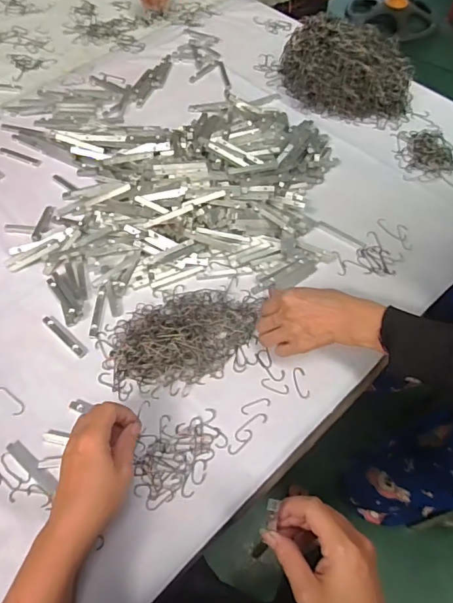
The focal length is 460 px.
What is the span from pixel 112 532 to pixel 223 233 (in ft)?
1.28

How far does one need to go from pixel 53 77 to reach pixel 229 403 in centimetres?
73.6

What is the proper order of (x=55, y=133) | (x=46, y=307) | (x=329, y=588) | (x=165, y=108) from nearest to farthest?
(x=329, y=588) < (x=46, y=307) < (x=55, y=133) < (x=165, y=108)

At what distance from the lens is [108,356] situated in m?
0.57

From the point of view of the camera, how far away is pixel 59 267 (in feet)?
2.08

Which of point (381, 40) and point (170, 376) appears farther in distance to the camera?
point (381, 40)

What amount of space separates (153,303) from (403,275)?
342 mm

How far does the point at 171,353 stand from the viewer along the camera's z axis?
21.35 inches

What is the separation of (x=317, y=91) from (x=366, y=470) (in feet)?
2.15

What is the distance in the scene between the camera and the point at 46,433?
1.708ft

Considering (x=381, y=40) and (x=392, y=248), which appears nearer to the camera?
(x=392, y=248)

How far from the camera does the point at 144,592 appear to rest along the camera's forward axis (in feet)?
1.46

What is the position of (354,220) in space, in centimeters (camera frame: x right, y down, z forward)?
(19.2, -12.2, 69.2)

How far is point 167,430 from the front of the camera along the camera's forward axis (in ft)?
1.73

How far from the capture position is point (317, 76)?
772mm

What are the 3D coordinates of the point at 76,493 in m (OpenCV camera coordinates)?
(-0.127, 0.163, 0.394)

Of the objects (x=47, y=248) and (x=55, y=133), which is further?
(x=55, y=133)

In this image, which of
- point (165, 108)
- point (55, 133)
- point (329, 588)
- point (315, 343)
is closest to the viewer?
point (329, 588)

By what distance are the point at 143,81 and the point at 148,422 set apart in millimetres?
643

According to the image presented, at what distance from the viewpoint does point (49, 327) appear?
23.22 inches

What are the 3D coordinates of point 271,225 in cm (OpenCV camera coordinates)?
(6.5, -10.9, 65.9)

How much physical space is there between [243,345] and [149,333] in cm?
11.7

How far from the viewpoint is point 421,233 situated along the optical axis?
673 mm
